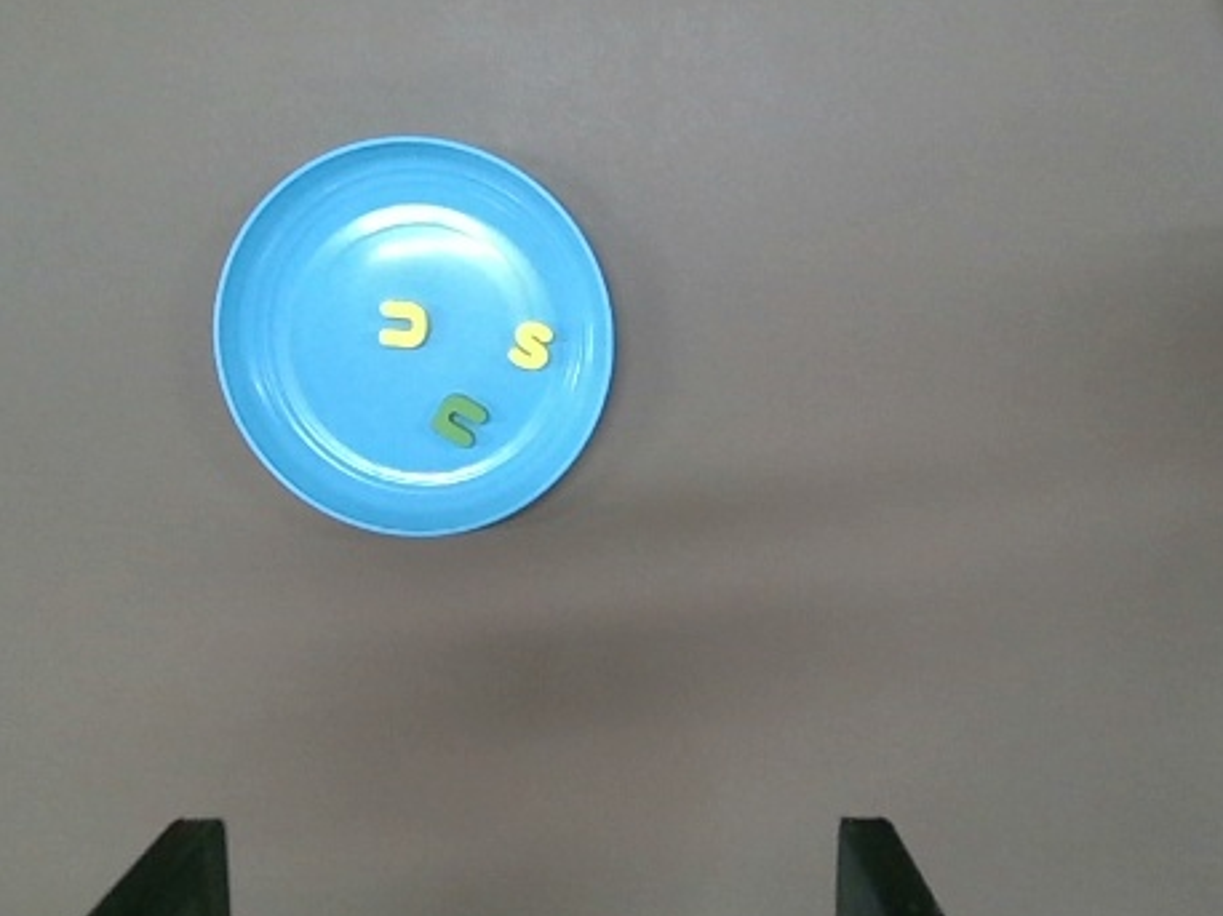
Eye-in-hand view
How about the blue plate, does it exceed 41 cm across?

no

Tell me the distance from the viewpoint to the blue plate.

Close to 52.3 cm.

